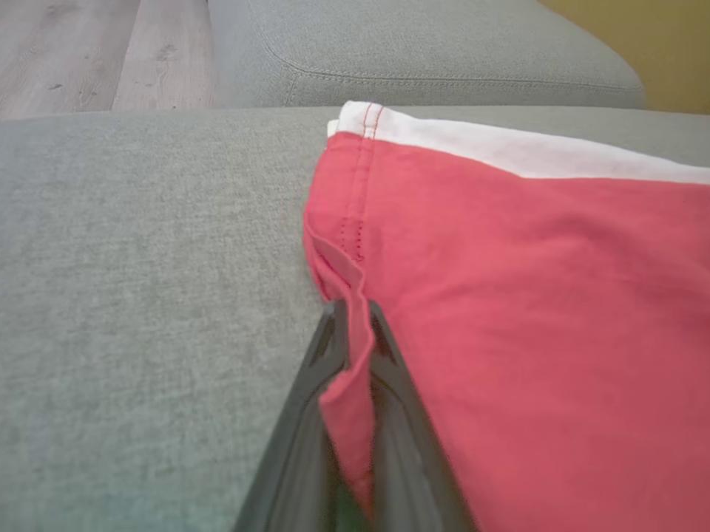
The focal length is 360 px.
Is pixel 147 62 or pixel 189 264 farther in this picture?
pixel 147 62

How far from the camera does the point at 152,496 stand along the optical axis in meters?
0.070

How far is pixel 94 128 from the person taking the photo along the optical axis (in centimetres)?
16.9

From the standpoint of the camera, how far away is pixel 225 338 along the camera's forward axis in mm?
96

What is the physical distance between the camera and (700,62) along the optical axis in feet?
1.604

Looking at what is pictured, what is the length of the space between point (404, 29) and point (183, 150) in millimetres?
350

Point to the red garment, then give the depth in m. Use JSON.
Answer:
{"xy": [543, 310], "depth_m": 0.109}

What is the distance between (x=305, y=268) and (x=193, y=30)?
1.522 metres

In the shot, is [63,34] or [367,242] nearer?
[367,242]

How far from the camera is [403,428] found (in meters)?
0.064

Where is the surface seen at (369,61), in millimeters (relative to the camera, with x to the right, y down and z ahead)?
(15, -207, 372)

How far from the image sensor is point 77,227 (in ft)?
0.388

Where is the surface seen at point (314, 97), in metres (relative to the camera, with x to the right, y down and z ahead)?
(-0.040, -0.167, 0.364)

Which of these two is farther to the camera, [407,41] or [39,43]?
[39,43]

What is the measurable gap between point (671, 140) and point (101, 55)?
4.482ft

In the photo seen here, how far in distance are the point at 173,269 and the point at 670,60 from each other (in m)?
0.724

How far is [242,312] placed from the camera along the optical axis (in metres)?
0.103

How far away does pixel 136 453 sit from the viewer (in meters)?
0.075
